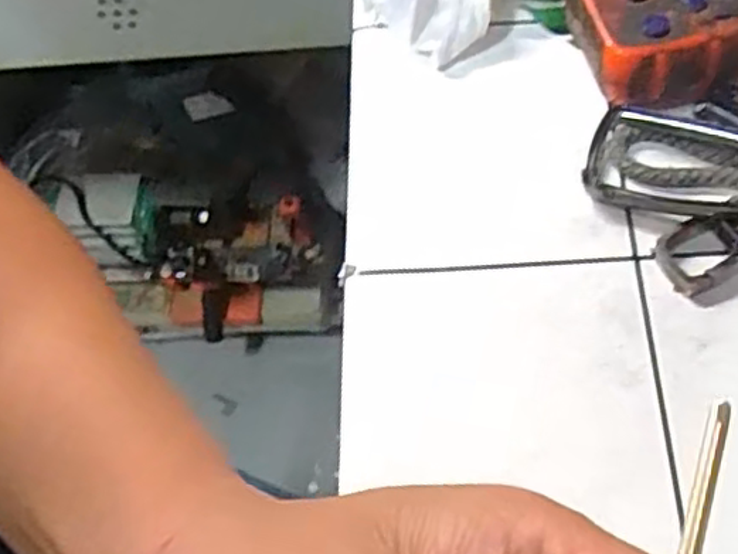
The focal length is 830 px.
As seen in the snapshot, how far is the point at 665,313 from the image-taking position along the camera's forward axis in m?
0.28

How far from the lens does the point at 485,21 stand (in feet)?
1.11

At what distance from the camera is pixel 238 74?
927 mm

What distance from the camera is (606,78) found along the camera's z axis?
300mm

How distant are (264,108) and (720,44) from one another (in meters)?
0.73

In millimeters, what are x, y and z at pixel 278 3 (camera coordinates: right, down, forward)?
(-63, -205, 640)

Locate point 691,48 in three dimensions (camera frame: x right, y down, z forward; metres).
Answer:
(0.118, -0.083, 0.287)

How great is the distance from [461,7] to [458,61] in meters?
0.02

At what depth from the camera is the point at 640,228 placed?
0.954ft

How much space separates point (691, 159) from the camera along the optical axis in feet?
0.98

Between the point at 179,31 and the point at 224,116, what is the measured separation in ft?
1.12

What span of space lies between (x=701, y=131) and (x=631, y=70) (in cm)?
3.5

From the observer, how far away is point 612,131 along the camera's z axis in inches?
12.17

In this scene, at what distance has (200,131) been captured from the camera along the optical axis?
1.05 m

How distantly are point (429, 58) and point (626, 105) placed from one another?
83mm

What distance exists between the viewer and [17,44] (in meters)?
0.69

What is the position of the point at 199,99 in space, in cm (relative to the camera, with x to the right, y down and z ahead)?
(-18.6, -20.3, 99.2)
